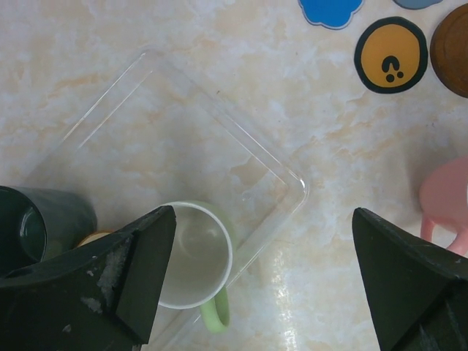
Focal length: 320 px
How far to the left or right of where the gripper is pointing is the dark cup at pixel x=13, y=226?
A. 26 centimetres to the right
B. 26 centimetres to the left
B
Left or right: which way must the jaws travel to line up with the orange black-rimmed coaster at pixel x=392, y=47?
A. right
B. left
A
How far must you still advance to be level with the dark cup at pixel x=13, y=226?
A. 4 centimetres
B. 17 centimetres
C. 9 centimetres
C
How far does the hand have to reach forward to get level with the orange black-rimmed coaster at pixel x=392, y=47?
A. 44 centimetres
B. 9 centimetres
C. 15 centimetres
D. 26 centimetres
D
